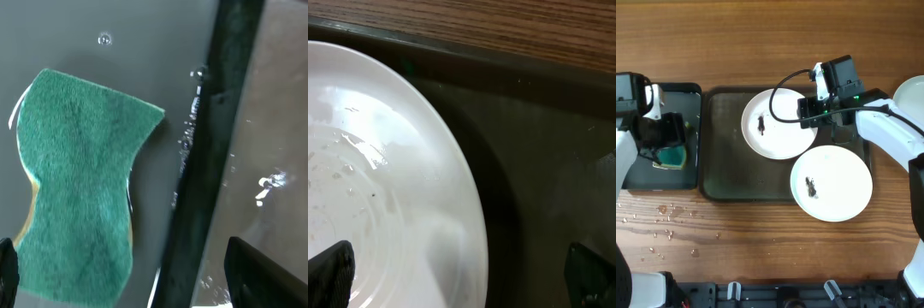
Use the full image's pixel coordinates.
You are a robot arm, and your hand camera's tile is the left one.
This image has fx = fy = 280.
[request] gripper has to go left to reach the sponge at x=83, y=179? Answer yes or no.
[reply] Yes.
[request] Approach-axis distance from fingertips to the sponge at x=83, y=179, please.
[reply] ~49 mm.
